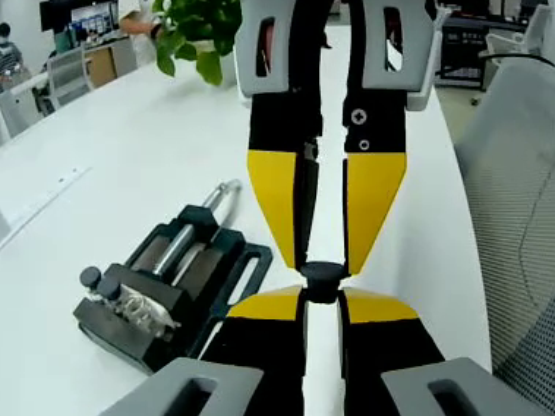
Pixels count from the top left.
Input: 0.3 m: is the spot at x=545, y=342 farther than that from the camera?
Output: nope
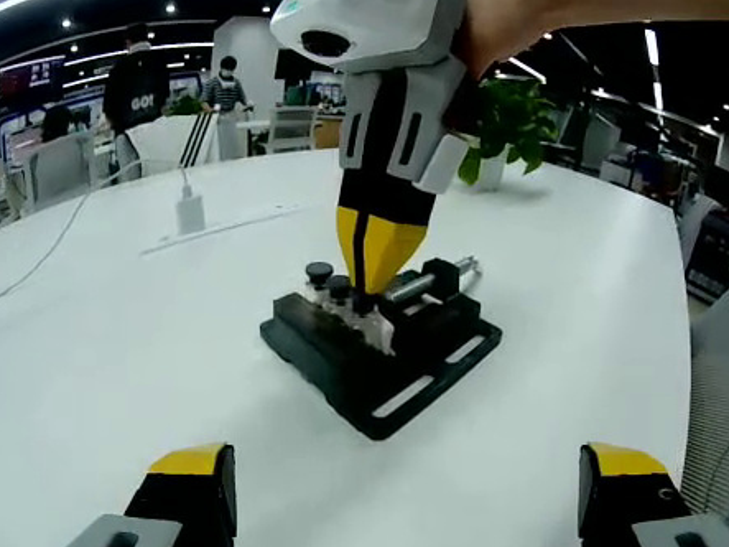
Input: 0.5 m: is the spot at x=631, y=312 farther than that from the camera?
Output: nope
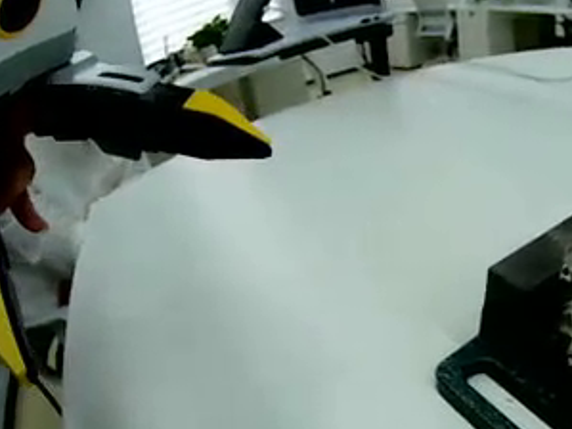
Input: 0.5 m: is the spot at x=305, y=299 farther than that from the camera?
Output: nope
